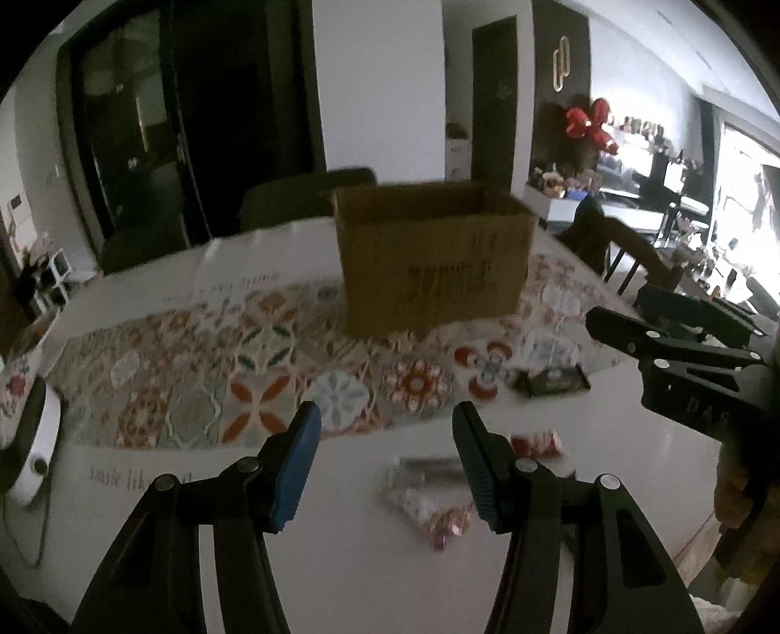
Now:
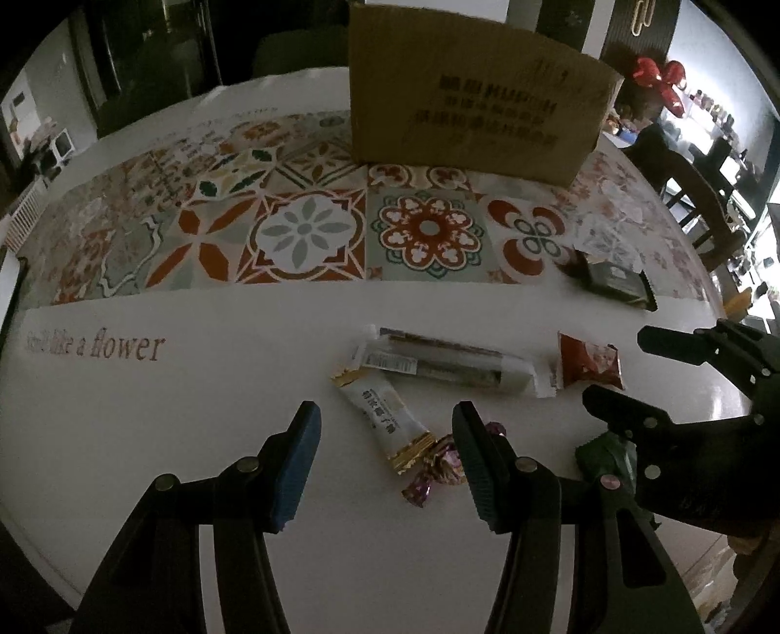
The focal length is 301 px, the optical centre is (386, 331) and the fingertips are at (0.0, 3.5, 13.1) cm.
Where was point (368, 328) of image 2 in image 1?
[392, 460]
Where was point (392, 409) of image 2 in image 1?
[416, 501]
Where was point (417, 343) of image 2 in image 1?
[423, 464]
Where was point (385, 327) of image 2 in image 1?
[402, 457]
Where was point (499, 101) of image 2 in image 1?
[450, 274]
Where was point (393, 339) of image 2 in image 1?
[408, 464]
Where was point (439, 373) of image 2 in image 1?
[441, 477]
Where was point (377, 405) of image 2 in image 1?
[406, 501]
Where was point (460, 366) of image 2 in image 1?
[452, 471]
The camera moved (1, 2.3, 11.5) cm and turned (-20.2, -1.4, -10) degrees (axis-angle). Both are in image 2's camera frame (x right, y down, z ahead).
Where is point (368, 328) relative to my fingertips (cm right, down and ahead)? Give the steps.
In image 1: (392, 460)
Lens distortion: too large to triangulate
Depth by eye ≈ 16.7 cm
Right of the camera = (x - centre x) × depth / focal length = (368 - 386) × 16.7 / 301 = -1.0 cm
Down from the camera = (y - centre y) × depth / focal length = (328 - 331) × 16.7 / 301 = -0.2 cm
Offset = (right, down, depth) - fingertips = (-1.0, -0.2, 16.7) - (0.0, 3.5, 13.1) = (-1.0, -3.7, 3.6) cm
Between the fingers? no
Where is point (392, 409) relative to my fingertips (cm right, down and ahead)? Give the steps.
In image 1: (416, 501)
Lens distortion: too large to triangulate
Depth by eye ≈ 13.9 cm
Right of the camera = (x - centre x) × depth / focal length = (392 - 386) × 13.9 / 301 = 0.3 cm
Down from the camera = (y - centre y) × depth / focal length = (409 - 331) × 13.9 / 301 = 3.6 cm
Offset = (right, down, depth) - fingertips = (0.3, 3.6, 13.9) - (0.0, 3.5, 13.1) = (0.3, 0.1, 0.8) cm
Between the fingers? maybe
